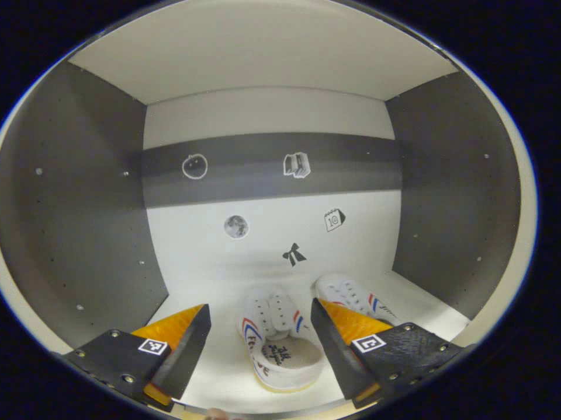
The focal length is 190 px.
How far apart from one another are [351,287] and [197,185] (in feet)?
1.062

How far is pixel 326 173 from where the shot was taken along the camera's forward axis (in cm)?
31.5

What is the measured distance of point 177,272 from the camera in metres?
0.302

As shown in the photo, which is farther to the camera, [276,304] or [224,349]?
[276,304]

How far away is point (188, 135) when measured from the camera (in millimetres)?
265

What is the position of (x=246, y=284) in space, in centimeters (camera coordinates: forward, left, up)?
(32.6, 6.2, -16.2)

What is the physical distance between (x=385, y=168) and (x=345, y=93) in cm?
19.4

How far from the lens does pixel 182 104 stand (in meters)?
0.251

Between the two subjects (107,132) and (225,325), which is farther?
(225,325)

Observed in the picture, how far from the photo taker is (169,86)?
0.218 metres

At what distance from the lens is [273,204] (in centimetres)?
30.9

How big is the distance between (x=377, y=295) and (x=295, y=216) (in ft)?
0.800

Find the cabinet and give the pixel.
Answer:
[72,233]

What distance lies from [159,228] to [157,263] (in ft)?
0.281

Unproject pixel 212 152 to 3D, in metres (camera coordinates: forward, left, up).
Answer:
(0.278, 0.109, 0.108)

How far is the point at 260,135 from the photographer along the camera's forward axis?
28.6cm

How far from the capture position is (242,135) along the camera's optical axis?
0.281 m

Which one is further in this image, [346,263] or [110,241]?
[346,263]
